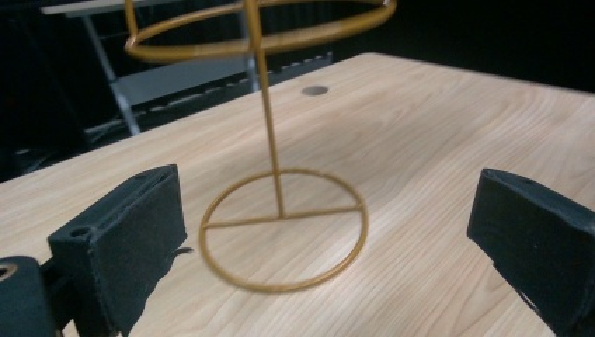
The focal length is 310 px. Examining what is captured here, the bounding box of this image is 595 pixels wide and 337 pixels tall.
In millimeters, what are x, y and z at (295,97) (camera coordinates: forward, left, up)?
(545, 4, 128)

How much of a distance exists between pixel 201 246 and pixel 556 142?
419 mm

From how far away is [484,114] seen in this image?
43.7cm

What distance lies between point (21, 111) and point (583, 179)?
1.960 meters

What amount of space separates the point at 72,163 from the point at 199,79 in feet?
4.726

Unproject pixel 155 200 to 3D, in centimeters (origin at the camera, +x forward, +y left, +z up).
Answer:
(7.5, 3.5, -0.8)

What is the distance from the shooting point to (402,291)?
223mm

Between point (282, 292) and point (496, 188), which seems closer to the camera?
point (496, 188)

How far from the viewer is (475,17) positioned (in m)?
1.214

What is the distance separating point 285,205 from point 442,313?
0.165 metres

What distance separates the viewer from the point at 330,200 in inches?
12.27

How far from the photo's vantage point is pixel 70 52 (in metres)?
1.421

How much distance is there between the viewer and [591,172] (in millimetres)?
314

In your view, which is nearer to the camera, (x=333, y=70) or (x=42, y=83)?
(x=333, y=70)

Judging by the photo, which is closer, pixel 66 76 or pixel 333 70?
pixel 333 70

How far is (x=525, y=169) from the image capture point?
326mm

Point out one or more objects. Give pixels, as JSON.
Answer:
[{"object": "wire stand", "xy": [281, 211]}]

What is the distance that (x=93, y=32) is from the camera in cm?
133.6
